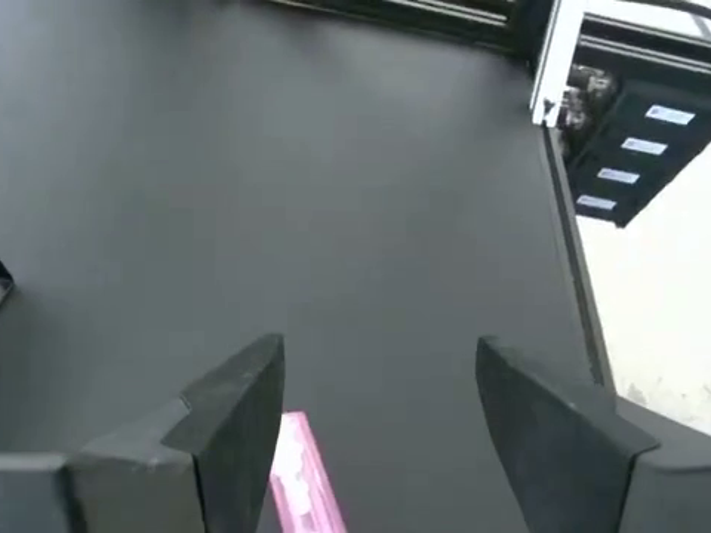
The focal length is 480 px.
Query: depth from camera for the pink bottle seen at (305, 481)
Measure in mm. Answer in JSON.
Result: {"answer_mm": 198}
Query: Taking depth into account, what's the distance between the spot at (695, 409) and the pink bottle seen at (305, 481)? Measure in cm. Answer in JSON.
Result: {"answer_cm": 125.9}
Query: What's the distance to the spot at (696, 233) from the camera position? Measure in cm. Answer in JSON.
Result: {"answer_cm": 147.8}
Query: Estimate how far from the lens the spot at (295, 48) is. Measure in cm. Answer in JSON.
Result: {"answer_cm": 39.6}
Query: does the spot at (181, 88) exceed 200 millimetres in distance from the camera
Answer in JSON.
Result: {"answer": true}
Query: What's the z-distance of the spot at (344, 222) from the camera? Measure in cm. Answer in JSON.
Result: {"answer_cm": 30.0}
